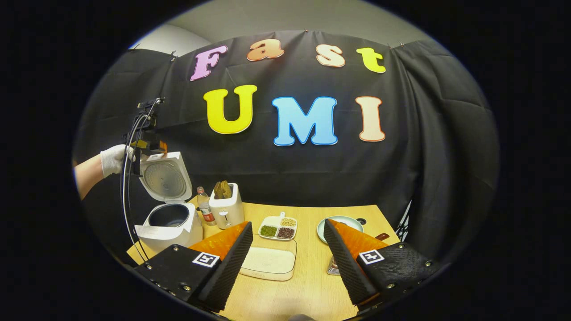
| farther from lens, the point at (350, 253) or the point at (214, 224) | the point at (214, 224) |
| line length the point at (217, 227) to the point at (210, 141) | 54.6 cm |
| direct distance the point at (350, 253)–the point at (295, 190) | 75.1 cm |
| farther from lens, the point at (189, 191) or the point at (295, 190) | the point at (295, 190) |
